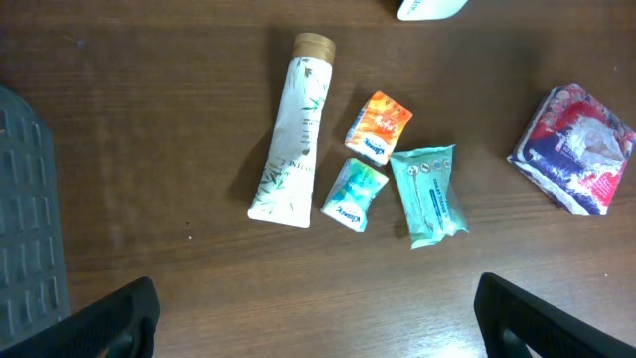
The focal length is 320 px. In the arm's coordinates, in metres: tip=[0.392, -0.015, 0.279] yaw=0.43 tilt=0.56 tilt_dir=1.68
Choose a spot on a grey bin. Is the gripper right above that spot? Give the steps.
Grey bin: pixel (34, 293)
Where the gripper would land: (269, 226)
Gap right in the picture ≈ -0.194 m
Gap up in the picture ≈ -0.049 m
Picture right, in the arm's axes = (cos(yaw), sin(yaw)) = (cos(0.43), sin(0.43)) = (0.909, 0.417)
Picture up, in the arm's axes = (-sin(yaw), cos(yaw)) = (-0.417, 0.909)
Move = gap right × picture right + gap up × picture up = -0.194 × (0.909, 0.417) + (-0.049) × (-0.417, 0.909) = (-0.156, -0.125) m
New position = tip + move = (0.392, -0.015) + (-0.156, -0.125) = (0.236, -0.140) m
Distance to move = √((-0.156)² + (-0.125)²) = 0.200 m
Lined up (within 0.02 m)? 0.200 ≥ 0.02, so no
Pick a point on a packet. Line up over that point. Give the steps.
Packet: pixel (420, 165)
Where the gripper would land: (269, 226)
Gap right in the picture ≈ 0.176 m
Gap up in the picture ≈ 0.074 m
Picture right, in the arm's axes = (cos(yaw), sin(yaw)) = (cos(0.43), sin(0.43)) = (0.909, 0.417)
Picture up, in the arm's axes = (-sin(yaw), cos(yaw)) = (-0.417, 0.909)
Move = gap right × picture right + gap up × picture up = 0.176 × (0.909, 0.417) + 0.074 × (-0.417, 0.909) = (0.129, 0.141) m
New position = tip + move = (0.392, -0.015) + (0.129, 0.141) = (0.521, 0.126) m
Distance to move = √(0.129² + 0.141²) = 0.191 m
Lined up to begin with (within 0.02 m)? 0.191 ≥ 0.02, so no
